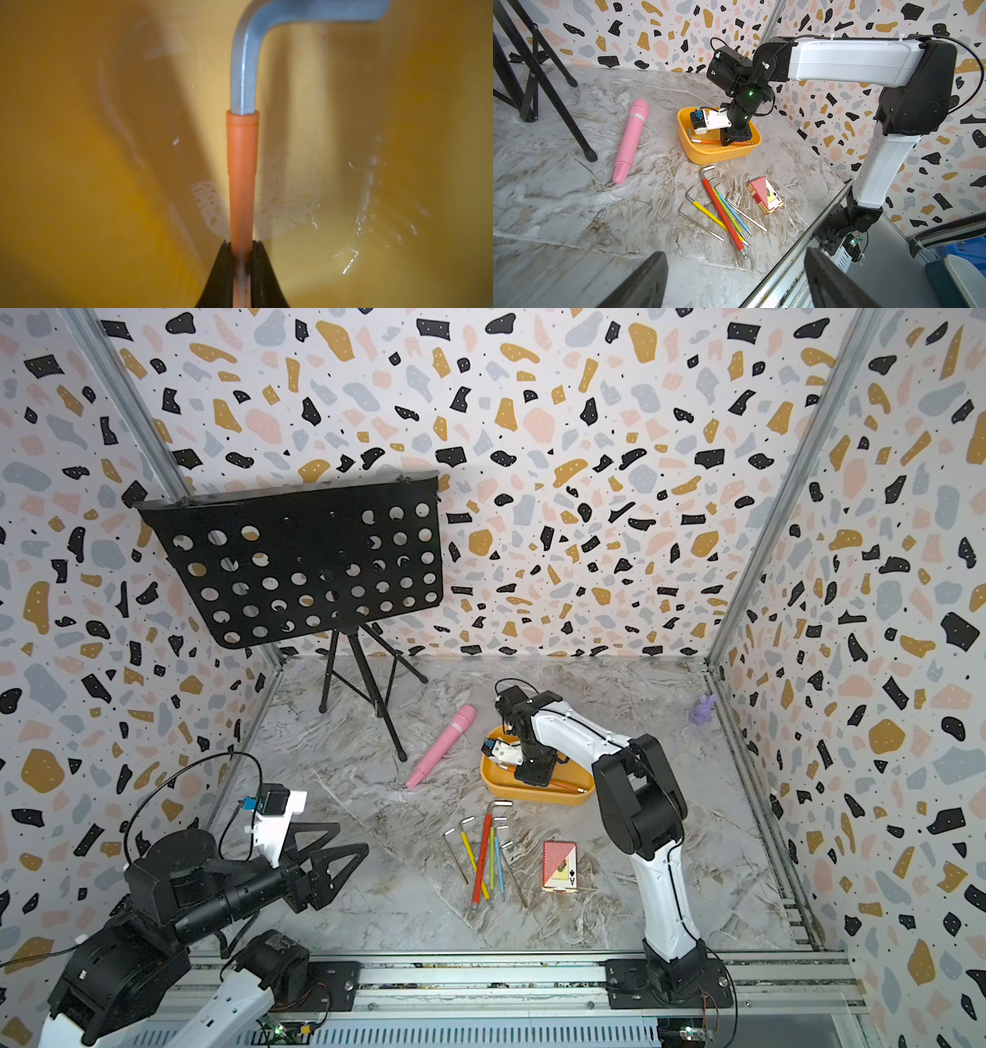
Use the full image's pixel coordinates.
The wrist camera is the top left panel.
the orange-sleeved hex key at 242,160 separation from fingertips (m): 0.059
